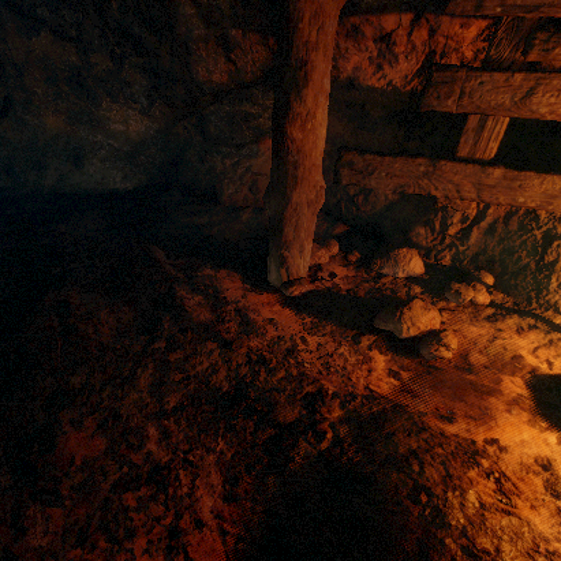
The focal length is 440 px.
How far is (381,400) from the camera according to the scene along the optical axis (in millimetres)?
2883

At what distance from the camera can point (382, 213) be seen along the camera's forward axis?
4178 mm

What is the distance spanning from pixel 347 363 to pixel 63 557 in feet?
7.01

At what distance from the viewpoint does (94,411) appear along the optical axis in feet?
8.46

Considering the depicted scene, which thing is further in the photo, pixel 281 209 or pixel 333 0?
pixel 281 209

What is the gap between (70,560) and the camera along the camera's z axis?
1898 millimetres

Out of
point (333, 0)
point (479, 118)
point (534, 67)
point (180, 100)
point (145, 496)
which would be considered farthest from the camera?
point (180, 100)

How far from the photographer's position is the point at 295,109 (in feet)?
9.40

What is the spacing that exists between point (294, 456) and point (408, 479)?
62 centimetres

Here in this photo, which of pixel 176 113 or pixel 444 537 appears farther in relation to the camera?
pixel 176 113

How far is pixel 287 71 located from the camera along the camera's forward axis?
279cm

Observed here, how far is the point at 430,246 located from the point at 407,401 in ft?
5.48

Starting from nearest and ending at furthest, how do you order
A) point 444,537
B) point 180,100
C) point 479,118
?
point 444,537
point 479,118
point 180,100

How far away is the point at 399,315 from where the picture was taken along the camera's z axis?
3259mm

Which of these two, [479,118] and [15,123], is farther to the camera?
[15,123]

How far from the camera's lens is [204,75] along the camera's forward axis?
379cm

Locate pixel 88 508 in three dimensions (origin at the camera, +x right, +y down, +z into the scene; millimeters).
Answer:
(-1025, 1218, 2083)

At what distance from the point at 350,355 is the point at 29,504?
226cm

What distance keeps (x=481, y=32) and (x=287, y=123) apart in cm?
147

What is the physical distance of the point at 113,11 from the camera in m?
3.75

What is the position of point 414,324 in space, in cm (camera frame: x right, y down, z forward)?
(93, 33, 326)

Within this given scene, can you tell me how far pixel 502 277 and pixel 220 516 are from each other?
9.35ft

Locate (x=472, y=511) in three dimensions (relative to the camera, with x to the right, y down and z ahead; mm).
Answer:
(927, 1133, 2156)
